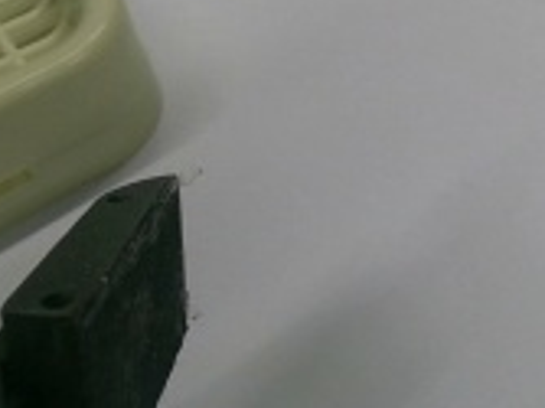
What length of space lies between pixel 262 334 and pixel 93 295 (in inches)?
2.87

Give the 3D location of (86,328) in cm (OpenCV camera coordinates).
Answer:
(-1.7, 1.2, 6.9)

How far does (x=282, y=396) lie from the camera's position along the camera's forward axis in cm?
13.5

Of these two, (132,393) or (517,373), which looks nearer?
(132,393)

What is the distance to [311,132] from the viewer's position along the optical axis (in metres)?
0.165

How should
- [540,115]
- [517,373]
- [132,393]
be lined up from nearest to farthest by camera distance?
[132,393]
[517,373]
[540,115]

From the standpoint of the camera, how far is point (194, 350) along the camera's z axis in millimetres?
140

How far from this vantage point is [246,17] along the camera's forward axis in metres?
0.185

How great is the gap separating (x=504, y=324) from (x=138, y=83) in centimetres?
9.2

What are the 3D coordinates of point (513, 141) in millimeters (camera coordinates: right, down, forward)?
(56, -14, 160)

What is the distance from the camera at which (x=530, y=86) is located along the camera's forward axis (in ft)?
0.550

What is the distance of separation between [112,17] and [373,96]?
0.063 metres

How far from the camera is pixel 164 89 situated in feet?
0.571

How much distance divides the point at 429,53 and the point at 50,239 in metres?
0.099

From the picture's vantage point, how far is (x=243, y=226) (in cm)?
15.3

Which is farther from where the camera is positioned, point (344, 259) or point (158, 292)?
point (344, 259)

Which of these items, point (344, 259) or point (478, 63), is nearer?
point (344, 259)

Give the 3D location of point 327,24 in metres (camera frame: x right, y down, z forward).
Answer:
(0.015, -0.046, 0.181)

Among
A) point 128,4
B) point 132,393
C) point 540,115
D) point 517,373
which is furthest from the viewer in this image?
point 128,4

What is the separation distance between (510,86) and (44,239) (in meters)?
0.113

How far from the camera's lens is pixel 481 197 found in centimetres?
15.3

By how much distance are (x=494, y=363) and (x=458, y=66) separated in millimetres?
75

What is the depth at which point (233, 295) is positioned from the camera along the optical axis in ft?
0.477
